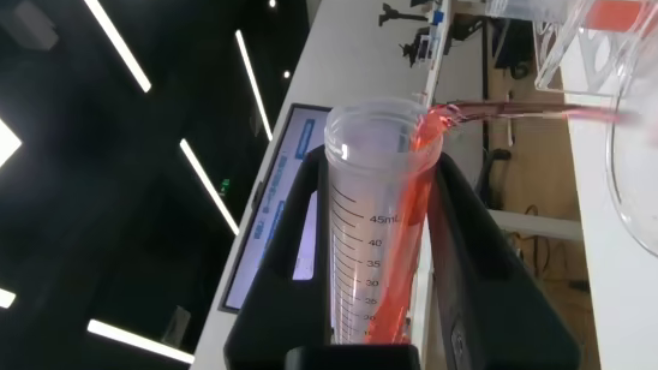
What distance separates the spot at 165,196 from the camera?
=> I'd estimate 505.3 cm.
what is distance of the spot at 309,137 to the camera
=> I'd say 367.1 cm.
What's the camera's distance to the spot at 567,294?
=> The spot at 567,294 sits about 178.7 cm away.
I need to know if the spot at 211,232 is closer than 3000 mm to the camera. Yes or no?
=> No.
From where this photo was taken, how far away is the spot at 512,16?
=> I'd estimate 26.4 cm.
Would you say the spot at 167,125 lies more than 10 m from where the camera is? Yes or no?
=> No.
